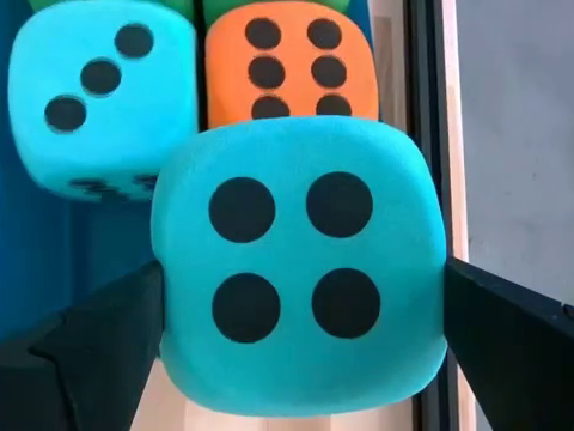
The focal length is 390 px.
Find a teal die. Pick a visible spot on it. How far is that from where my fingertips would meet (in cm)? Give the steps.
Where the fingertips would meet: at (310, 279), depth ~ 10.9 cm
Teal die: at (102, 72), depth ~ 16.6 cm
Forward = object depth - fingertip depth = 16.6 - 10.9 = 5.7 cm
Right of the fingertips ~ -8.4 cm
Down from the fingertips ~ -7.9 cm
Straight-line distance = sqrt(forward**2 + right**2 + down**2) = sqrt(5.7**2 + (-8.4)**2 + (-7.9)**2) = 12.9 cm
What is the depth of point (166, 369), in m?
0.10
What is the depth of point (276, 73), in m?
0.17
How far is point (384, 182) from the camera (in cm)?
9.8
